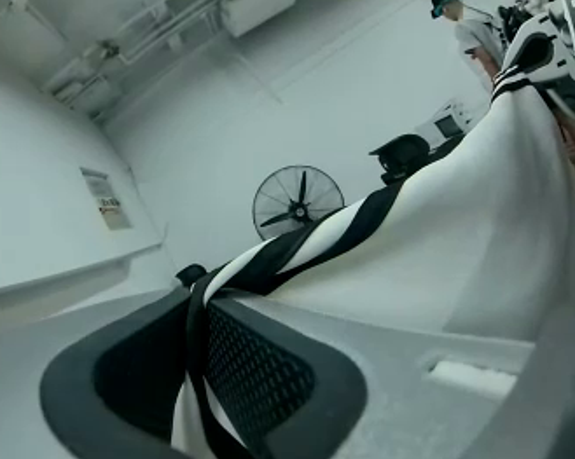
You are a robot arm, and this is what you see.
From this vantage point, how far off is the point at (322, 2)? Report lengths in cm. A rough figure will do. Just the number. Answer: 269
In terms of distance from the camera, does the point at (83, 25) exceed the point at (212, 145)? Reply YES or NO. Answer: NO
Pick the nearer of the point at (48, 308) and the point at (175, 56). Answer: point at (48, 308)
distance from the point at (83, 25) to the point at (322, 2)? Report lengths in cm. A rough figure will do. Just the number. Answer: 292
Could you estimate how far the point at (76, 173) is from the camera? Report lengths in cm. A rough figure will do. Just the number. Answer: 144
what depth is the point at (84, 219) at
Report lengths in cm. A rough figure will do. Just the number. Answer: 135
